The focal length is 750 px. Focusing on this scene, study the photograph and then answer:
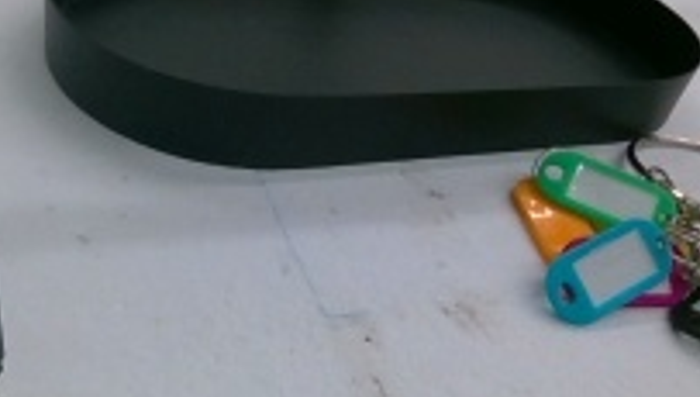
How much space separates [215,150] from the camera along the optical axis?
0.808 ft

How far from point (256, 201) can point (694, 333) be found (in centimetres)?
14.0

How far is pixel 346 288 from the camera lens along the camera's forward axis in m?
0.220

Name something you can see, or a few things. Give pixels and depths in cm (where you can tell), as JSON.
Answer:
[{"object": "black tray", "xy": [360, 84]}, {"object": "key tags", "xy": [605, 246], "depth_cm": 24.1}]

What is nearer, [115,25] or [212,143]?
[212,143]

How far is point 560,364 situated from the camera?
218 mm

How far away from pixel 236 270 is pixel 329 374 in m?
0.042

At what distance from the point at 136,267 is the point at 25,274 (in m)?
0.029

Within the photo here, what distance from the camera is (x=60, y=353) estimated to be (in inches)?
7.01

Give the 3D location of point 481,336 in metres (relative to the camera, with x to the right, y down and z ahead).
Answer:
(0.037, 0.039, 0.219)

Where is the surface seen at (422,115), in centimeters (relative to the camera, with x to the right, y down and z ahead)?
(2.5, -2.9, 26.6)

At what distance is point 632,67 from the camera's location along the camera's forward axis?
39.1 cm

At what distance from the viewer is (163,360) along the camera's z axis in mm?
185

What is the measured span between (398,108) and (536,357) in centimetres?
9.3

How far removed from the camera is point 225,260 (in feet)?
0.710

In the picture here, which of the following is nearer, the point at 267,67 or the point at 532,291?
the point at 532,291

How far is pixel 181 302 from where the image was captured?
200mm

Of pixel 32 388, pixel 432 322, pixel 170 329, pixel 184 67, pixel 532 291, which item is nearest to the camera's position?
pixel 32 388
